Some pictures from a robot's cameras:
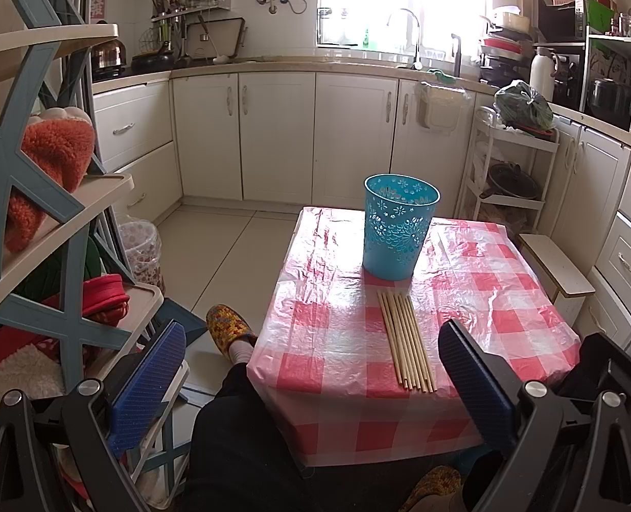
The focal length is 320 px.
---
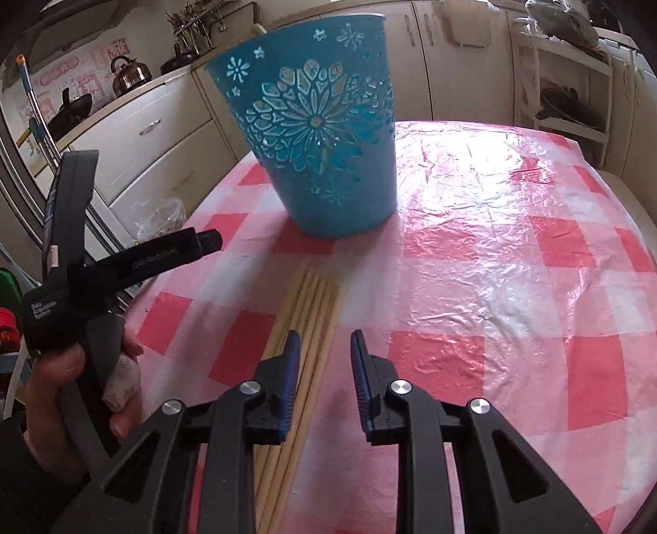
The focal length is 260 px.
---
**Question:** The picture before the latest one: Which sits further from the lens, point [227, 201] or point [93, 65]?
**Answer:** Point [227, 201].

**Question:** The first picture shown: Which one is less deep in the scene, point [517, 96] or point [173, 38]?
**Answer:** Point [517, 96].

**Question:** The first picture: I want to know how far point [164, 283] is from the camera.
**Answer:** 117.1 centimetres.

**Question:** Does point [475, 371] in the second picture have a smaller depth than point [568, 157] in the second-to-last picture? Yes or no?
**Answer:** Yes.

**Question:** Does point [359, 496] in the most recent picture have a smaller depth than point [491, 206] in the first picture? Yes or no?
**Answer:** Yes.

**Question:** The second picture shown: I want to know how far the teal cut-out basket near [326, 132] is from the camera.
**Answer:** 13.7 centimetres.

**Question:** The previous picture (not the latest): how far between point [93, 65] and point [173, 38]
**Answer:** 67.2 centimetres.

